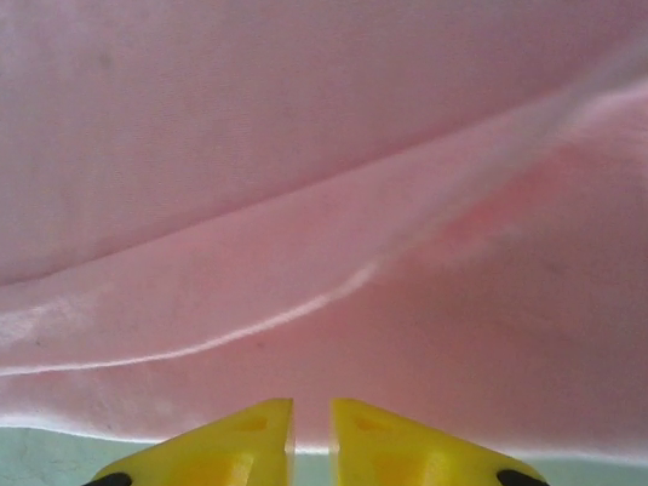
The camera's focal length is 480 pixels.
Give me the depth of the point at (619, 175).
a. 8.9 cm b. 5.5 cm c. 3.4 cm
a
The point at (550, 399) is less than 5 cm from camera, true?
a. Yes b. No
b
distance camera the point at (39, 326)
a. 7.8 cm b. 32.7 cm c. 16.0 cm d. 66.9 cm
c
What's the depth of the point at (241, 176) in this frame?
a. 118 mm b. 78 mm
a
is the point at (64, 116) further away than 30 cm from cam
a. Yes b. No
b
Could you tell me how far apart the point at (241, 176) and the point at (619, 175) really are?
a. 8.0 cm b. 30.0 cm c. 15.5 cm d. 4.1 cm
a
